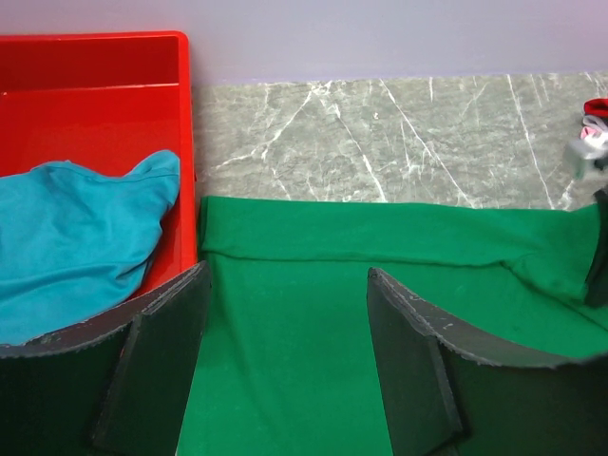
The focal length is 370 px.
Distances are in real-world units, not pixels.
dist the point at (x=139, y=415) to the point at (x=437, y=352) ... 0.07 m
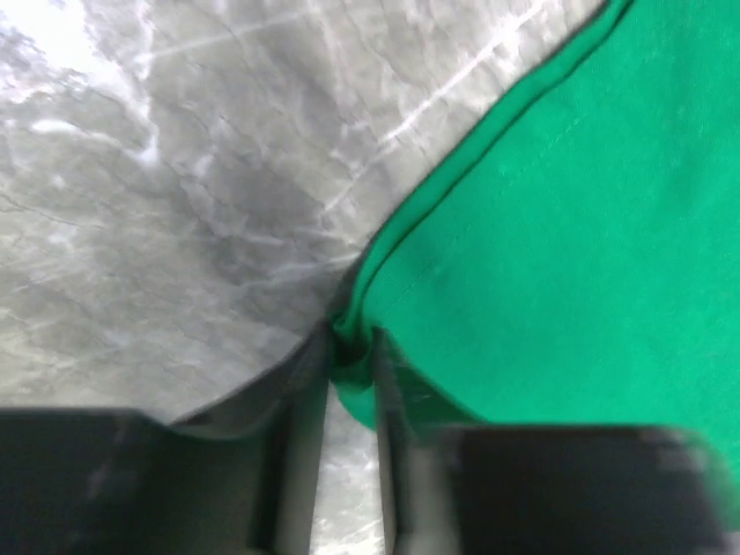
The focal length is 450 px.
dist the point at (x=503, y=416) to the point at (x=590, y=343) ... 0.05 m
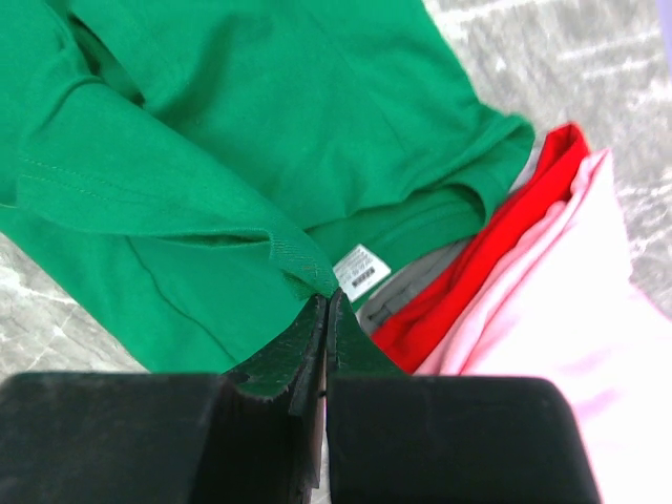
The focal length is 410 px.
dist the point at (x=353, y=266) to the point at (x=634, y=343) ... 0.22 m
